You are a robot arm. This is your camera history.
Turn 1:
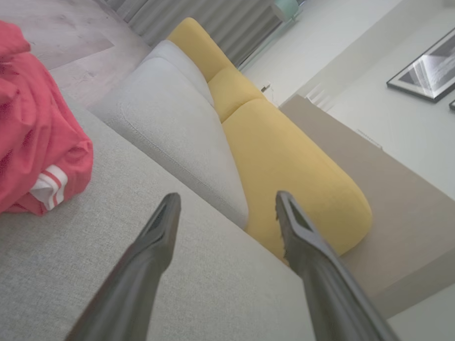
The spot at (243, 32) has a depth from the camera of 3.44 metres.
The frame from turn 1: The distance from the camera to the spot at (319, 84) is 1.88 metres.
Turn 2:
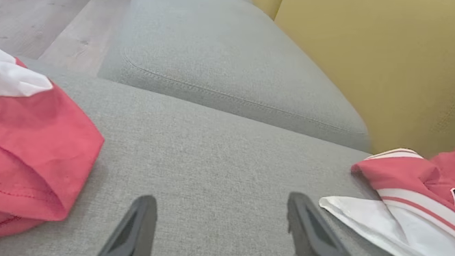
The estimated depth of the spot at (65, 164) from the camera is 0.20 metres.
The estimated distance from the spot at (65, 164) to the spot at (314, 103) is 0.55 metres.
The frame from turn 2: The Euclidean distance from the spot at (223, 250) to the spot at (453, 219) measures 0.21 metres.
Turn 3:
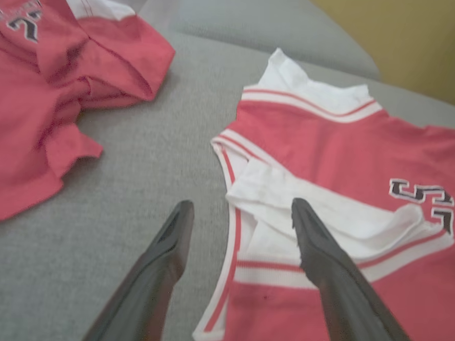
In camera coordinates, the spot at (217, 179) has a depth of 0.18 metres.
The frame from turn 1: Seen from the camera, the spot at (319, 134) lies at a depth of 1.45 metres.
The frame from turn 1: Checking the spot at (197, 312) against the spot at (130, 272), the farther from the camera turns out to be the spot at (197, 312).
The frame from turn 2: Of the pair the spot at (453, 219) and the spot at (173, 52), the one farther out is the spot at (173, 52).
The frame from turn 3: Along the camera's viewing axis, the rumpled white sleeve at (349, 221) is 0.17 metres out.
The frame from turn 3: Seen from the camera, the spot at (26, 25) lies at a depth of 0.18 metres.
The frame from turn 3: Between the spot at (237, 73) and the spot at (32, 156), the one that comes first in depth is the spot at (32, 156).
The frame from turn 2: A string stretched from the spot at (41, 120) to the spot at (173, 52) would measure 0.41 metres.
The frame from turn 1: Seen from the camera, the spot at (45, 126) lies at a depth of 0.18 metres.
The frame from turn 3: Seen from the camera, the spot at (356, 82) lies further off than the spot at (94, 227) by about 0.25 metres.
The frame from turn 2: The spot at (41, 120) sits 0.23 metres from the camera.
